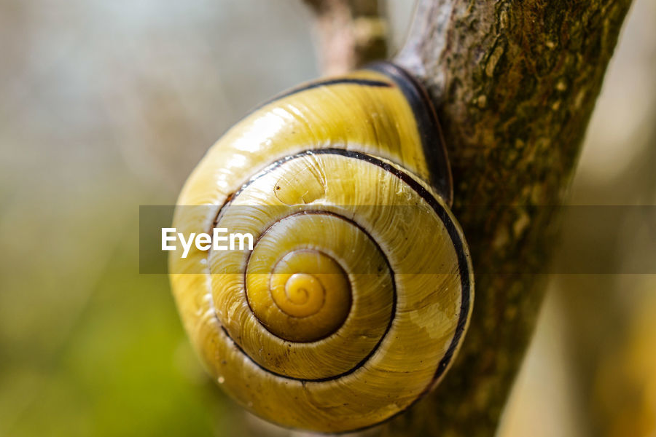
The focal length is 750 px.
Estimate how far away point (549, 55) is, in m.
0.04
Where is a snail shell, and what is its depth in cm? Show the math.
Position in the image: (326, 256)
Endpoints: (306, 429), (351, 73)
Size in pixels = √((351 - 306)² + (429 - 73)²) = 359 px
True size ≈ 2.1 cm
Distance from the camera = focal length × true size / size in pixels = 750 × 2.1 / 359 = 4.4 cm
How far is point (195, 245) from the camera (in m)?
0.05
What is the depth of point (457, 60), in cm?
4.5
